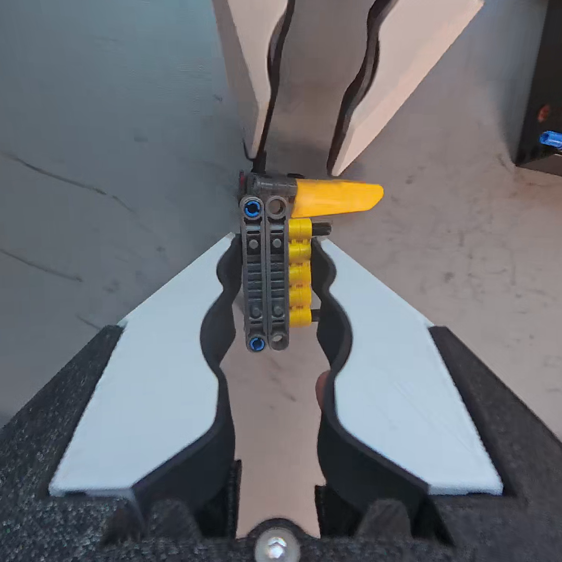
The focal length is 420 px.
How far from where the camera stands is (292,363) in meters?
0.186

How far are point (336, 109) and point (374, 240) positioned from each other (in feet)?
0.190

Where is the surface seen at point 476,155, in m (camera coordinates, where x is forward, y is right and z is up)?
(0.185, 0.086, 0.055)

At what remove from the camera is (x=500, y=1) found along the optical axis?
179 mm

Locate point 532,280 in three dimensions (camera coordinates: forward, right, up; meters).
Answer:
(0.192, 0.115, 0.000)

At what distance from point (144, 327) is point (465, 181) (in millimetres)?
155

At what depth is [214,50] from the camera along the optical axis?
0.562ft

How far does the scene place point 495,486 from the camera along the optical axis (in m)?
0.063

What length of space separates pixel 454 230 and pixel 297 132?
0.081 meters

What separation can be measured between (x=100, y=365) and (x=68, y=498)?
0.089 ft

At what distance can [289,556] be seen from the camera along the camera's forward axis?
0.174ft

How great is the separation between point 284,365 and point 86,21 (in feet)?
0.531

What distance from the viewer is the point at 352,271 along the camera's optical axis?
0.113 metres

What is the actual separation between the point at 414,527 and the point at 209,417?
1.47 inches

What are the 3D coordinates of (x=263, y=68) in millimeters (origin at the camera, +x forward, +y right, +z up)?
(119, -5, 60)

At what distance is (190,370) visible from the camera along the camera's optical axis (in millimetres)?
82

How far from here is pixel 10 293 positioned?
0.566 ft

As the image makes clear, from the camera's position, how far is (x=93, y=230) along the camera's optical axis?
17.3 centimetres
